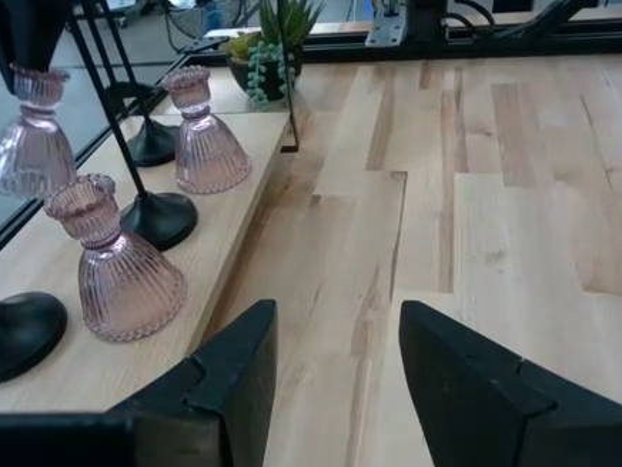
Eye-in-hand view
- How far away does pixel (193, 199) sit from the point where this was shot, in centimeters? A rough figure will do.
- 39 cm
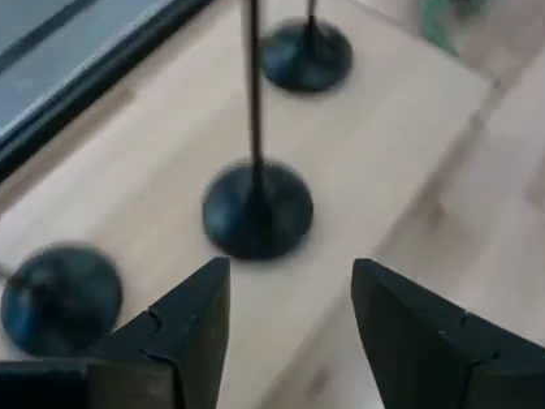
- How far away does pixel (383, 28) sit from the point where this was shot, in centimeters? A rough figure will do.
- 33 cm
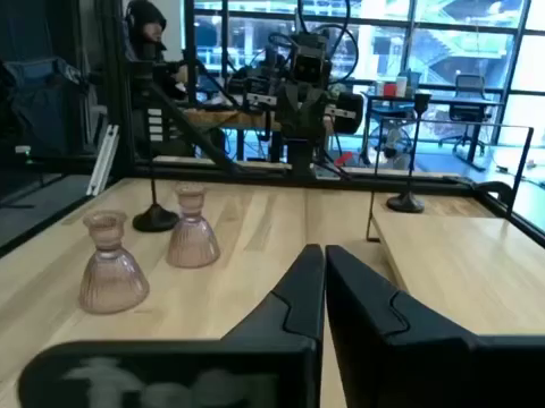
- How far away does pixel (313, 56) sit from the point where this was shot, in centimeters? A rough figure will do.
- 54 cm
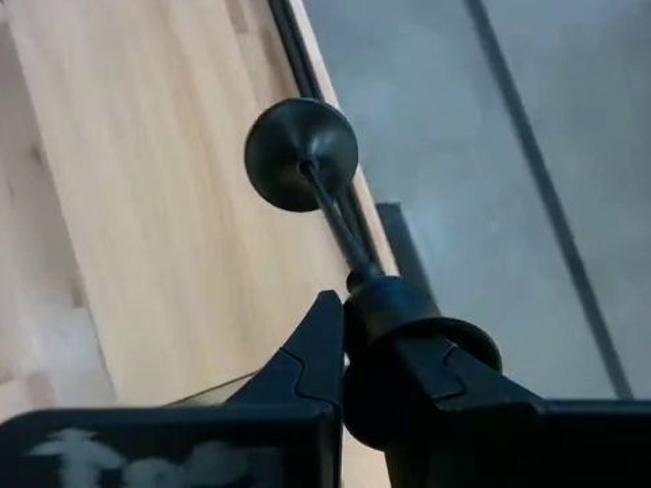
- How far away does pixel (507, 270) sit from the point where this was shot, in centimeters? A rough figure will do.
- 155 cm
